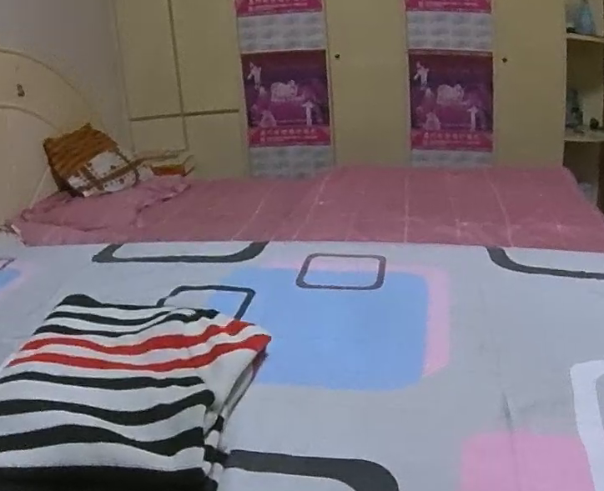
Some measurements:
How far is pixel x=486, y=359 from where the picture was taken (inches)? Looks like 23.6 inches.
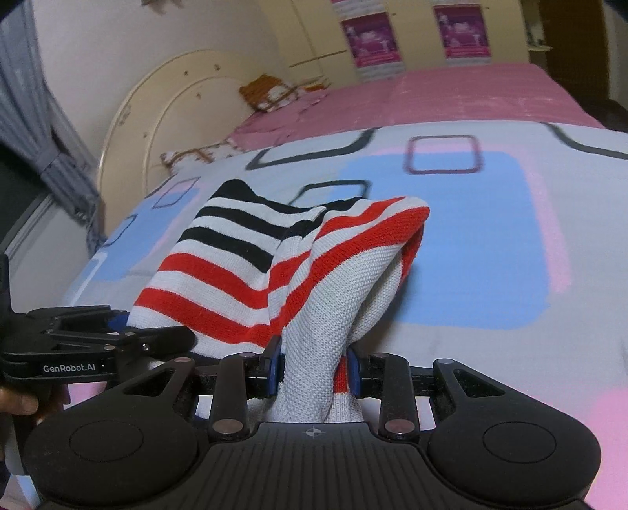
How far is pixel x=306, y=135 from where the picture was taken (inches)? Looks like 52.5 inches.
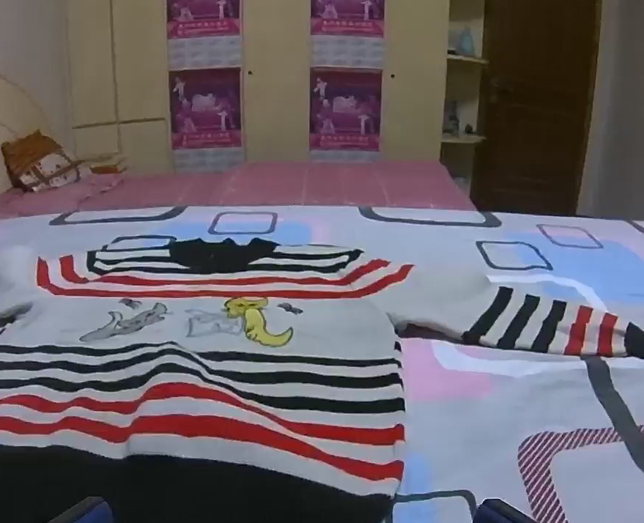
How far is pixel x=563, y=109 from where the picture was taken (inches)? Looks like 138.0 inches.
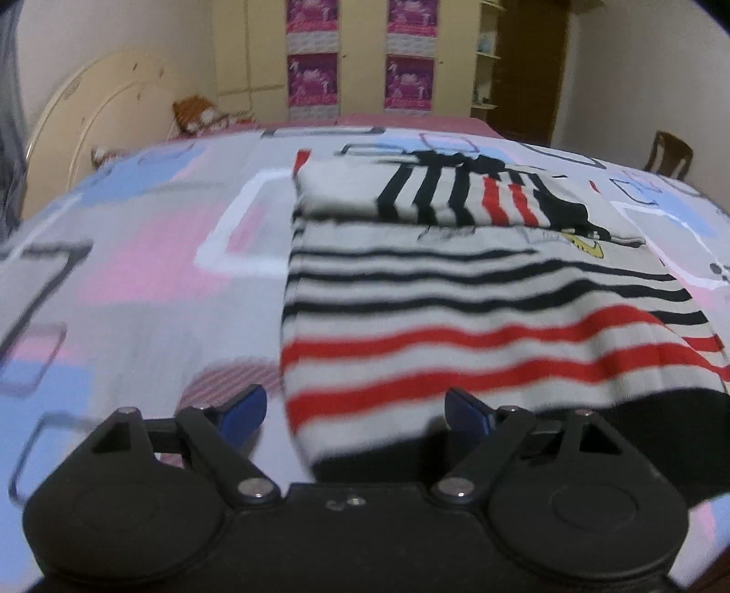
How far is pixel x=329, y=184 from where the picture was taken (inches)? Looks like 14.6 inches.
